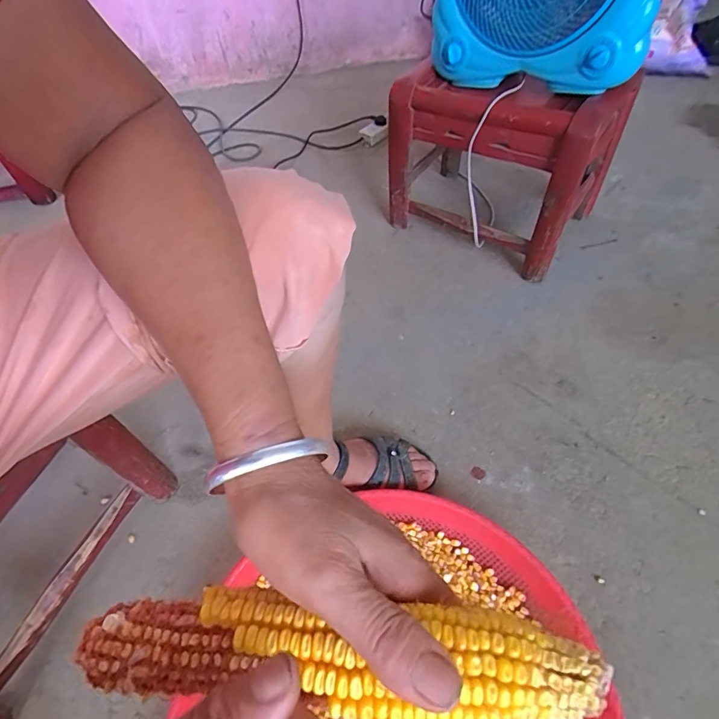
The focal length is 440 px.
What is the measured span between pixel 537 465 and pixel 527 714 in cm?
55.1

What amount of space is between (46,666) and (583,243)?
1.225 m

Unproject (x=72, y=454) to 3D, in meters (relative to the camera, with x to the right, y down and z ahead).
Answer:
(-0.473, 0.156, 0.722)

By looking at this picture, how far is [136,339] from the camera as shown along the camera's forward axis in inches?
12.15

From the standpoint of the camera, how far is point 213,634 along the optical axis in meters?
0.187

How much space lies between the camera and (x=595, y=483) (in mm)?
651

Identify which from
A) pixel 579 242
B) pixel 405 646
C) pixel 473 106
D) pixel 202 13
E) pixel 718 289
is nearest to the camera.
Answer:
pixel 405 646

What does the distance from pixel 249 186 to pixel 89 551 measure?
0.549m

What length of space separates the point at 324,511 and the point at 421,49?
1.623 meters

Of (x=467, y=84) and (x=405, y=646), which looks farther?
(x=467, y=84)

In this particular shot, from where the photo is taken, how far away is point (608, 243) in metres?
1.006

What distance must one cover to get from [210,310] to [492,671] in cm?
19.9

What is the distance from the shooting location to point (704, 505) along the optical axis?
623mm

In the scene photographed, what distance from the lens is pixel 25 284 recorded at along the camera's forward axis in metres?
0.319

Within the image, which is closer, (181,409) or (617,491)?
(617,491)

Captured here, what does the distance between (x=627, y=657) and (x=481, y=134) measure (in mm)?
846

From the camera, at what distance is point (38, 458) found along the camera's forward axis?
48.3cm

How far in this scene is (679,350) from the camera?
79.2 centimetres

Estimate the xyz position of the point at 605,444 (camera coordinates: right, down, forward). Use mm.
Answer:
(383, 133, 685)

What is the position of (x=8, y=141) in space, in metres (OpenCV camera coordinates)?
(-0.178, -0.111, 0.223)

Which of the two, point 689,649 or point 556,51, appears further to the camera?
point 556,51

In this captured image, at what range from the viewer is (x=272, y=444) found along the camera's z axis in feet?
0.657

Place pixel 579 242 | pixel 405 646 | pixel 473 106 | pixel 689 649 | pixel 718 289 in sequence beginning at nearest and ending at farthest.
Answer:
1. pixel 405 646
2. pixel 689 649
3. pixel 473 106
4. pixel 718 289
5. pixel 579 242
